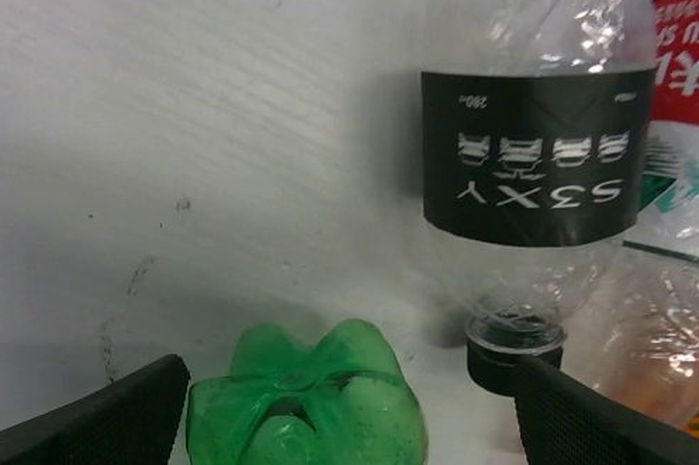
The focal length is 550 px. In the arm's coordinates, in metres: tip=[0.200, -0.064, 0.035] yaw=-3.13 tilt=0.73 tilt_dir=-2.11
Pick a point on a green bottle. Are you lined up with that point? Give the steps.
Green bottle: at (308, 441)
Where the gripper would land if lowered vertically: (341, 392)
Offset right in the image ~ -0.017 m
Offset up in the image ~ 0.000 m
Image right, in the arm's axes = (cos(yaw), sin(yaw)) = (cos(-3.13), sin(-3.13)) = (-1.000, -0.012)
Image up, in the arm's axes = (-sin(yaw), cos(yaw)) = (0.012, -1.000)
Move = offset right * image right + offset up * image up = -0.017 * (-1.000, -0.012) + 0.000 * (0.012, -1.000) = (0.017, 0.000) m
Goal = tip + move = (0.200, -0.064) + (0.017, 0.000) = (0.217, -0.064) m
Distance to move = sqrt(0.017**2 + 0.000**2) = 0.017 m
Lined up (within 0.02 m)? 0.017 < 0.02, so yes
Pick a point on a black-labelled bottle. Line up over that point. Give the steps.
Black-labelled bottle: at (539, 51)
Where the gripper would land if lowered vertically: (341, 392)
Offset right in the image ~ 0.041 m
Offset up in the image ~ 0.087 m
Image right, in the arm's axes = (cos(yaw), sin(yaw)) = (cos(-3.13), sin(-3.13)) = (-1.000, -0.012)
Image up, in the arm's axes = (-sin(yaw), cos(yaw)) = (0.012, -1.000)
Move = offset right * image right + offset up * image up = 0.041 * (-1.000, -0.012) + 0.087 * (0.012, -1.000) = (-0.040, -0.087) m
Goal = tip + move = (0.200, -0.064) + (-0.040, -0.087) = (0.160, -0.151) m
Distance to move = sqrt((-0.040)**2 + (-0.087)**2) = 0.096 m
Lined up already (within 0.02 m)? 0.096 >= 0.02, so no
